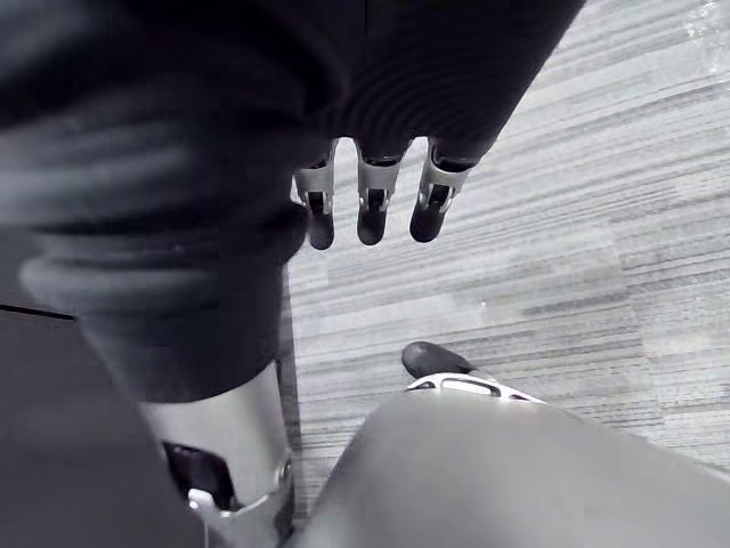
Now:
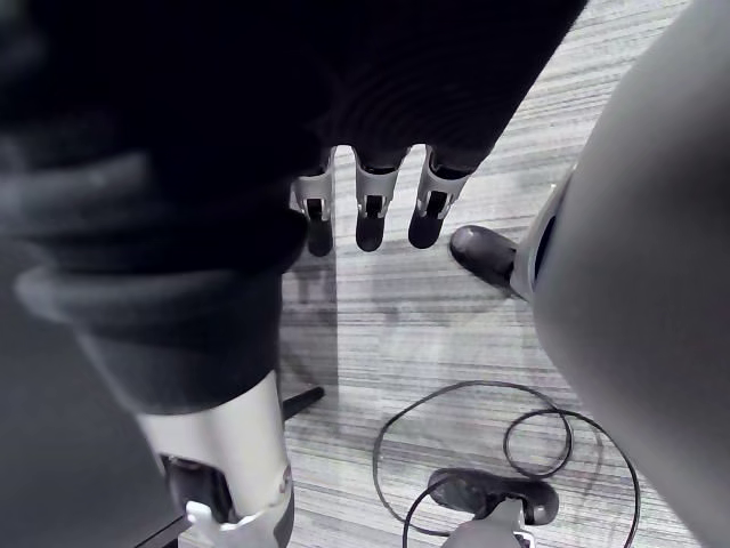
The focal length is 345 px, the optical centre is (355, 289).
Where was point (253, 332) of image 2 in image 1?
on the gripper
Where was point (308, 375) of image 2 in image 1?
hidden
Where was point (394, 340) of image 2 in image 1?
hidden
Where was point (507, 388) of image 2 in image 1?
hidden
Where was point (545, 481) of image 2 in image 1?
out of view
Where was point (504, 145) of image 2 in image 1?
[437, 270]
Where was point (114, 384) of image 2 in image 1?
on the gripper
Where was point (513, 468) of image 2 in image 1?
out of view
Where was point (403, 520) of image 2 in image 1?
out of view
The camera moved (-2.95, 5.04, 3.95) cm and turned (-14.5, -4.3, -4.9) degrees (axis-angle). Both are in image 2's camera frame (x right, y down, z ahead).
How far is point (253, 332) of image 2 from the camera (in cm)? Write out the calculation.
Same point in image 1: it moves with the camera, so can't triangulate
Estimated depth ≈ 6.5 cm
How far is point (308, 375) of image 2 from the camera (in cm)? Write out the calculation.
Same point in image 1: hidden, so can't triangulate
Estimated depth ≈ 68.0 cm
